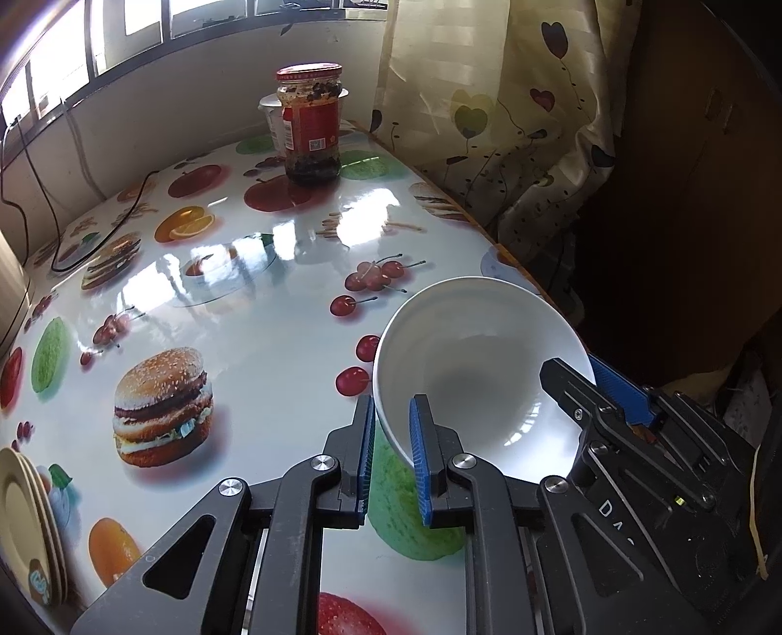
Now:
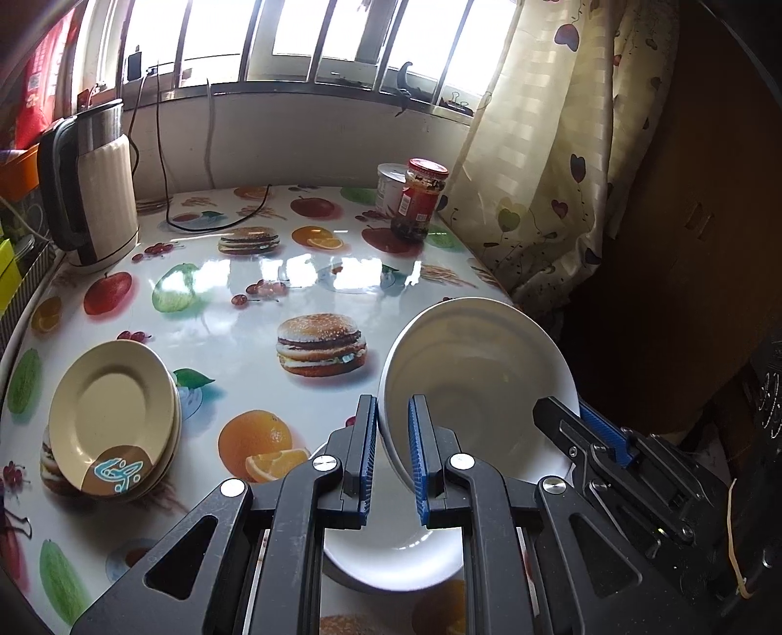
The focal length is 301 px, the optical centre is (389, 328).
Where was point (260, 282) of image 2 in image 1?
[107, 321]
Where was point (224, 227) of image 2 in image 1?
[94, 251]
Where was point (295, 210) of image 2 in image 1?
[172, 193]
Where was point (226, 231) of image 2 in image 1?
[95, 255]
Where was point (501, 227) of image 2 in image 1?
[463, 133]
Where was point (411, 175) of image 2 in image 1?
[284, 89]
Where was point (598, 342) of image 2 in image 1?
[621, 264]
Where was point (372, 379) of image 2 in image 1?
[221, 458]
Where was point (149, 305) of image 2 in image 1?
[30, 385]
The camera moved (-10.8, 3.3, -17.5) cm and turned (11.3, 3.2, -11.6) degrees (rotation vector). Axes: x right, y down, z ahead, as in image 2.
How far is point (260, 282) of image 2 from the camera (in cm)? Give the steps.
In image 1: (107, 321)
Lens distortion: too large to triangulate
Depth ≈ 35.0 cm
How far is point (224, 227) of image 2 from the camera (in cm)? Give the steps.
In image 1: (94, 251)
Lens distortion: too large to triangulate
Depth ≈ 41.1 cm
